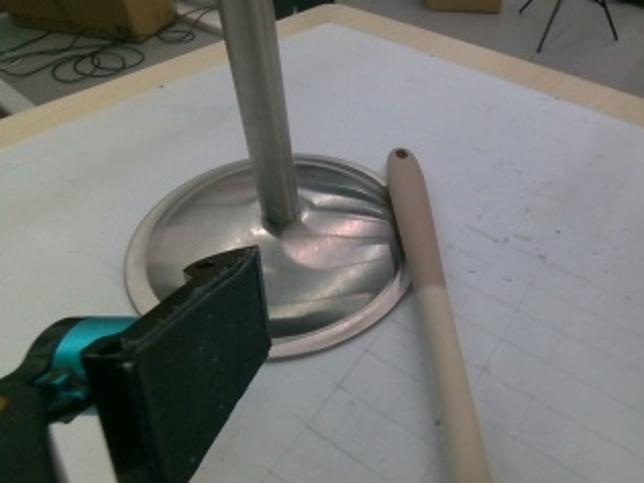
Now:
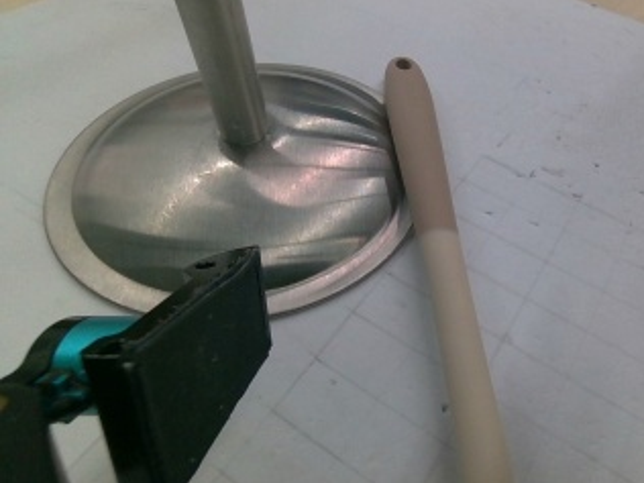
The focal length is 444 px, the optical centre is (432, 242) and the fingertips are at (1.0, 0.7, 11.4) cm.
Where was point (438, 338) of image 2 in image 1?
[432, 369]
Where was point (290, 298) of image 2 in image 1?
[317, 340]
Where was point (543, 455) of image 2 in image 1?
[513, 457]
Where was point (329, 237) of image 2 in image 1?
[347, 293]
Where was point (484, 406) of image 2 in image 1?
[467, 418]
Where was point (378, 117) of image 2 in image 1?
[382, 196]
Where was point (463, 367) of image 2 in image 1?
[451, 389]
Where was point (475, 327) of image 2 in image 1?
[461, 359]
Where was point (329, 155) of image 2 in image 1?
[345, 226]
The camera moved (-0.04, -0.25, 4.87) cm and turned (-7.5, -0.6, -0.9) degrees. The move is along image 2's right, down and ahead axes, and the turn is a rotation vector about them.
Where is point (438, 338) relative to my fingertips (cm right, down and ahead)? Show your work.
In image 1: (432, 369)
Lens distortion: small
With the camera's turn undone = (432, 369) rotated by (7.5, 0.6, 0.9) degrees = (435, 308)
Shift in y = 308 - 338 = -30 px
Pixels from centre = 308 - 242 = 66 px
Depth = (focal length * move down - pixels from centre * move ahead) / shift = (444 * (-0.25) - 66 * 4.87) / (-30) = (-111 - 321.42) / (-30) = -432.42 / (-30) = 14.4 cm
Right of the camera = (x - centre x) * depth / focal length = (438 - 432) * 14.4 / 444 = 0.2 cm
Down from the camera = (y - centre y) * depth / focal length = (338 - 242) * 14.4 / 444 = 3.1 cm
Offset = (right, down, depth) - fingertips = (0.2, 3.1, 14.4) - (1.0, 0.7, 11.4) = (-0.8, 2.4, 3.0) cm
Between the fingers? no
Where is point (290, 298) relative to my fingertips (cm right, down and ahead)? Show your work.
In image 1: (317, 340)
Lens distortion: small
With the camera's turn undone = (317, 340) rotated by (7.5, 0.6, 0.9) degrees = (323, 279)
Shift in x = 323 - 290 = 33 px
Pixels from centre = 323 - 432 = -109 px
Depth = (focal length * move right - pixels from centre * move ahead) / shift = (444 * (-0.04) - (-109) * 4.87) / 33 = (-17.76 - (-530.83)) / 33 = 513.07 / 33 = 15.5 cm
Right of the camera = (x - centre x) * depth / focal length = (290 - 432) * 15.5 / 444 = -5.0 cm
Down from the camera = (y - centre y) * depth / focal length = (298 - 242) * 15.5 / 444 = 2.0 cm
Offset = (right, down, depth) - fingertips = (-5.0, 2.0, 15.5) - (1.0, 0.7, 11.4) = (-6.0, 1.3, 4.1) cm
Between the fingers? no
